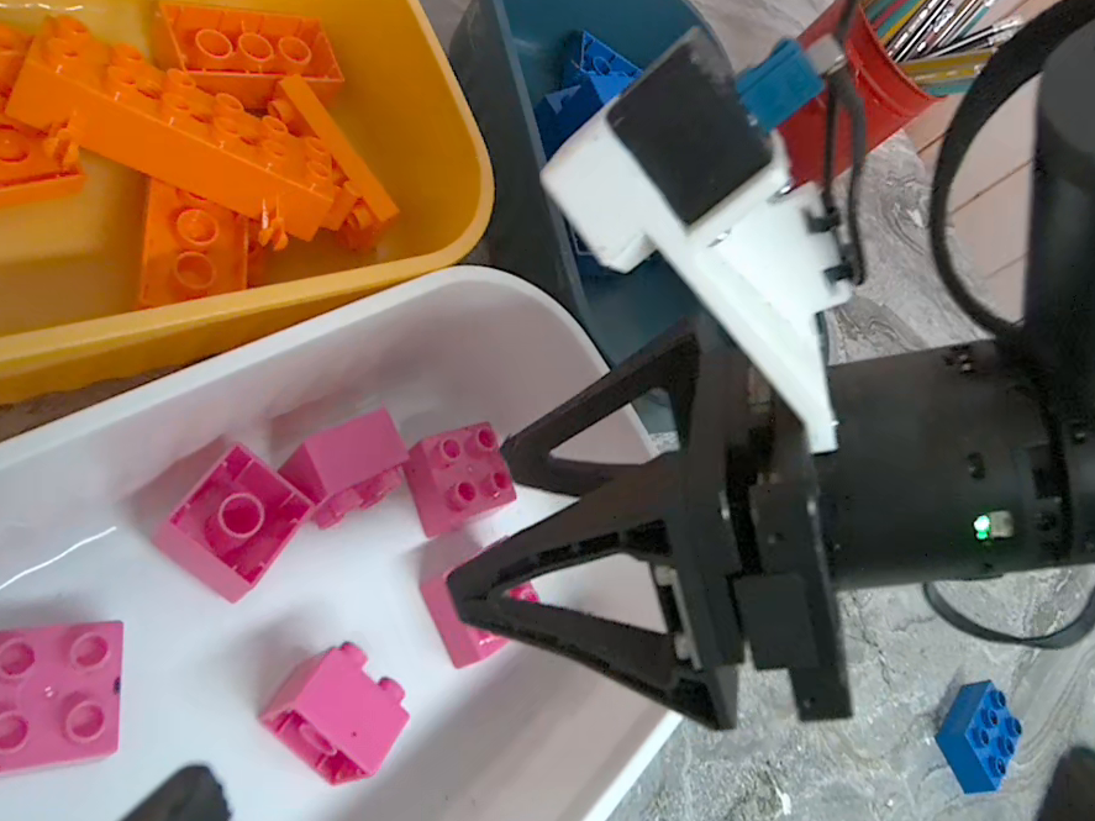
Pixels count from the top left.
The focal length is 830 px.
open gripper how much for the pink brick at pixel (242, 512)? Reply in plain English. 32 mm or so.
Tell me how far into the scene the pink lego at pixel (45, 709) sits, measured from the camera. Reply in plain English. I'd say 210 mm.
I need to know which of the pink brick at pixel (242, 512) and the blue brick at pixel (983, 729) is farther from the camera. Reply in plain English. It would be the blue brick.
